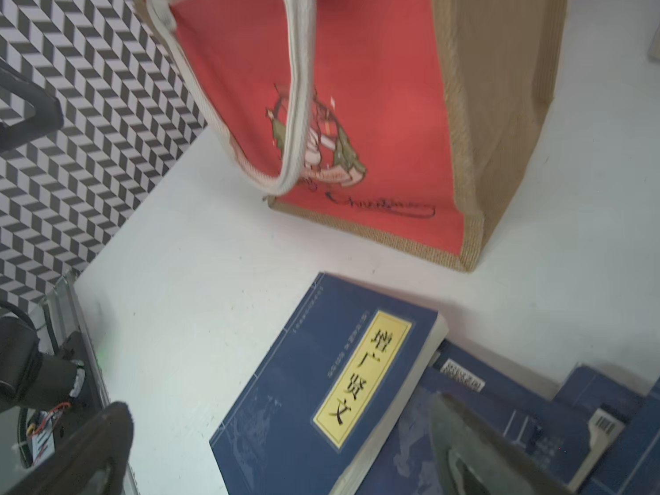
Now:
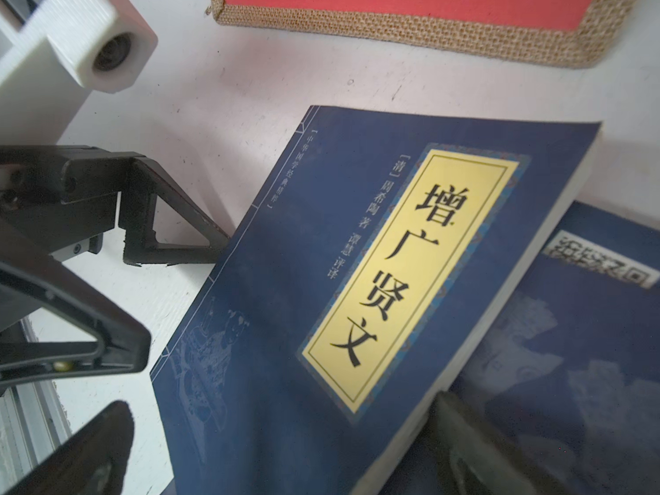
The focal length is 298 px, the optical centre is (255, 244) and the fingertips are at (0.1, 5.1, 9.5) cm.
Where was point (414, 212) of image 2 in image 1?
[370, 343]
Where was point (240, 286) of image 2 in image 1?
[275, 380]
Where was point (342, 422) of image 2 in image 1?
[333, 453]
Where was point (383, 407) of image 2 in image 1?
[352, 444]
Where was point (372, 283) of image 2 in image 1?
[349, 380]
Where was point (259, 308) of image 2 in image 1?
[287, 394]
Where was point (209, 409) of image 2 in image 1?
[255, 459]
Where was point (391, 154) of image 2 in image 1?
[360, 310]
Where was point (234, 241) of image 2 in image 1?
[272, 351]
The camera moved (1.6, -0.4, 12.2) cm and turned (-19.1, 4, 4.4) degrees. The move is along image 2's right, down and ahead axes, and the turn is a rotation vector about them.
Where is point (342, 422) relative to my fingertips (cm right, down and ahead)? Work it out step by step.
In image 1: (333, 453)
Lens distortion: small, but non-square pixels can throw off triangulation
Depth by eye ≈ 9.9 cm
Right of the camera ≈ 2.9 cm
Down from the camera ≈ 5.5 cm
From the fingertips = (right, down, depth) - fingertips = (2.9, 5.5, 9.9) - (0.1, 5.1, 9.5) = (2.8, 0.4, 0.4) cm
Would the fingertips close on that exact spot? maybe
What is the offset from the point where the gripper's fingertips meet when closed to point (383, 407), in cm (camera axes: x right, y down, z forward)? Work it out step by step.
In image 1: (352, 444)
Lens distortion: small, but non-square pixels can throw off triangulation
Depth by eye ≈ 9.3 cm
Right of the camera ≈ 4.0 cm
Down from the camera ≈ 4.7 cm
From the fingertips = (right, down, depth) - fingertips = (4.0, 4.7, 9.3) - (0.1, 5.1, 9.5) = (3.9, -0.4, -0.2) cm
Would the fingertips close on that exact spot? maybe
